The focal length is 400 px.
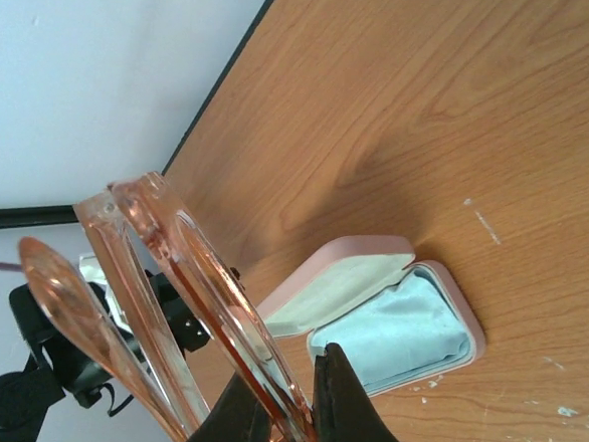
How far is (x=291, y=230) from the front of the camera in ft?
1.280

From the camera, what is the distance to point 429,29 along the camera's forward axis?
0.254 m

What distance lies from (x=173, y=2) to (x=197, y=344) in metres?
0.342

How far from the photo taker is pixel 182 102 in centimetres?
54.2

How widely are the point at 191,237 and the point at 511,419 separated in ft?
0.780

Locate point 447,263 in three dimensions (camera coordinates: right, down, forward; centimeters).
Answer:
(10.0, 2.8, 25.8)

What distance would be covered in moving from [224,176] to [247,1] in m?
0.197

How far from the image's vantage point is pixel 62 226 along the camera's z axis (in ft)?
2.468

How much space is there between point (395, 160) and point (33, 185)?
613 mm

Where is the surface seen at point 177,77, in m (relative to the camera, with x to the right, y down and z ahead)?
(-0.147, -0.179, 0.490)

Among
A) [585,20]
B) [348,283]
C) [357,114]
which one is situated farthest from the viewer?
[357,114]

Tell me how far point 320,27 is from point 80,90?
303mm

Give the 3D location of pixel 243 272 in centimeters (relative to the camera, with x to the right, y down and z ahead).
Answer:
(-6.2, 6.3, 47.7)

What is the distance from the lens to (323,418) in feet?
0.212

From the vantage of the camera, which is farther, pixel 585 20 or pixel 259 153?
pixel 259 153

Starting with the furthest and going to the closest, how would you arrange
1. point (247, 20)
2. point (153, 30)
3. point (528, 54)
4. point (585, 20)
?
point (247, 20), point (153, 30), point (528, 54), point (585, 20)

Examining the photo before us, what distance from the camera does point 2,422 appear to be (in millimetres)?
328

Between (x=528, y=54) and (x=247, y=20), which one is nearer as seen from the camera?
(x=528, y=54)

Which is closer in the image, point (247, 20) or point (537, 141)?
point (537, 141)

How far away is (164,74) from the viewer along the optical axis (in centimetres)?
47.9

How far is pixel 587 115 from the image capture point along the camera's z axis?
0.628ft

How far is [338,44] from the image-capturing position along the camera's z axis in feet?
1.045

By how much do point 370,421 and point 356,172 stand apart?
26.7cm
